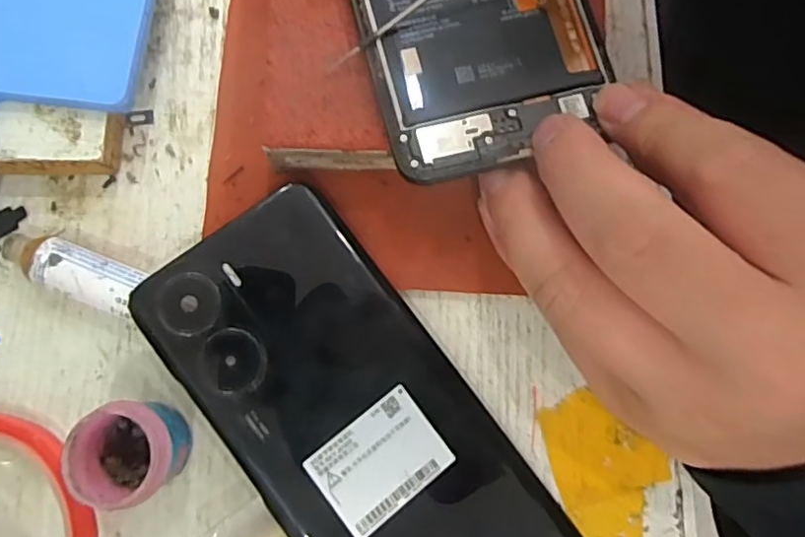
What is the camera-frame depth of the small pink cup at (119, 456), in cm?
19.4
